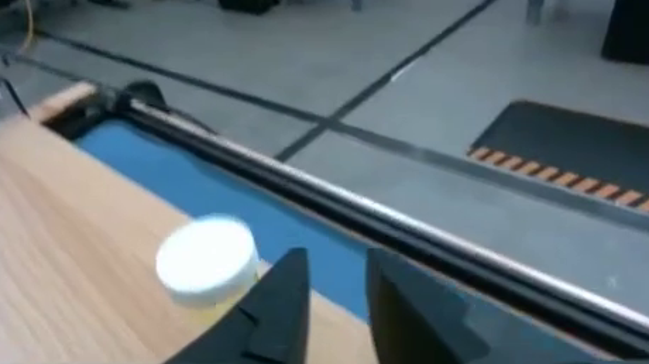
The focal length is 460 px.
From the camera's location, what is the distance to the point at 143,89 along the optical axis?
633 millimetres

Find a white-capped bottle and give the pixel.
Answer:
(208, 257)

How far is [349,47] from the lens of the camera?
275.2 cm

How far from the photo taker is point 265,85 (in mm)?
2519

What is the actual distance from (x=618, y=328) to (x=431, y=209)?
1.32 metres

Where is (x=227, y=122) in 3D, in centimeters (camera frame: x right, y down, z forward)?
(-47.9, -29.5, 225.7)

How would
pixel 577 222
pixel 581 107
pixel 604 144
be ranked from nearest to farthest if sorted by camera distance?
pixel 577 222, pixel 604 144, pixel 581 107

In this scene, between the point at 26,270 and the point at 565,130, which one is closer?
the point at 26,270

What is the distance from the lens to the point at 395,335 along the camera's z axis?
0.08 metres

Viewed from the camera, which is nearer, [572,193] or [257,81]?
[572,193]

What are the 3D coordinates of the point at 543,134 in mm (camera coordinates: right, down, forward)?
(871, -188, 1872)

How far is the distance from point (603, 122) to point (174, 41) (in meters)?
2.70

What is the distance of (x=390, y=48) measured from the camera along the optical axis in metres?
2.65

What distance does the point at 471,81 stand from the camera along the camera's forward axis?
2.26 meters

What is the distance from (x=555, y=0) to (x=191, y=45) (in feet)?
7.67

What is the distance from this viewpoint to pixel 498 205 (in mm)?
1582

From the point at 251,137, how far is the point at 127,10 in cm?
278.2

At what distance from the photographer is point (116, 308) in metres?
0.18
